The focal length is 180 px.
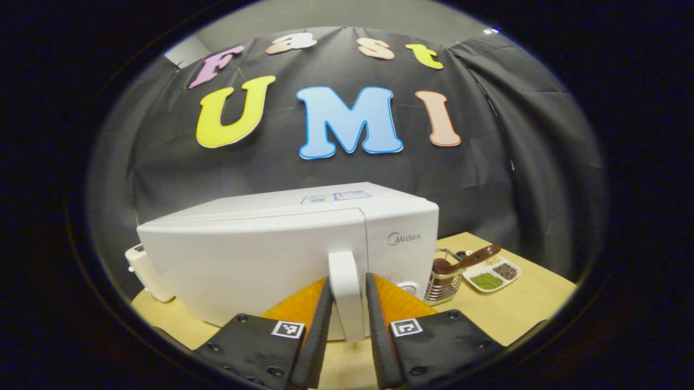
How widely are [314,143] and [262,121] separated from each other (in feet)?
0.715

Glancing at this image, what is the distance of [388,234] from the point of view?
15.2cm

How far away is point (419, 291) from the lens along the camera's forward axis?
0.593ft

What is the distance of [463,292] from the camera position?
28.6 centimetres

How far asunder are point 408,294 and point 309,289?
0.076 meters

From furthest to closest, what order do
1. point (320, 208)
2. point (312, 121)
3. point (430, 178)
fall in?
point (430, 178)
point (312, 121)
point (320, 208)

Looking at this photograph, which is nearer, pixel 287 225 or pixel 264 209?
pixel 287 225

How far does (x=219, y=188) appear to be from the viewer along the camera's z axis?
502 millimetres

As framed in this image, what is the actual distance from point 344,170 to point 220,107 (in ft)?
1.946

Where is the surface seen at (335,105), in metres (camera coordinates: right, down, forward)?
(-0.037, -0.385, 0.552)

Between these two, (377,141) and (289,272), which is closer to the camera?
(289,272)

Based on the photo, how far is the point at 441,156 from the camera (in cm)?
61.7

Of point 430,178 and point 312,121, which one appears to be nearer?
point 312,121

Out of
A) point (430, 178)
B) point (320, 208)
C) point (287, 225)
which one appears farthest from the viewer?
point (430, 178)

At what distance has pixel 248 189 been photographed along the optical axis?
0.529 m

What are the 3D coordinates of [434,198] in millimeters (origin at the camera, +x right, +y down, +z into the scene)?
(343, 1, 615)

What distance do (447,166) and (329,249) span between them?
67.4 cm

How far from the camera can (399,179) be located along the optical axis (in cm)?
60.4

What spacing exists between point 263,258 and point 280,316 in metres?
0.076

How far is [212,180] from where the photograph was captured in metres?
0.491

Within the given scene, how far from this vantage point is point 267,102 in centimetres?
50.3

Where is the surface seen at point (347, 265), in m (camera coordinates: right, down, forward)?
(0.001, 0.062, 0.131)

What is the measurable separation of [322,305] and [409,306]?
5.7cm
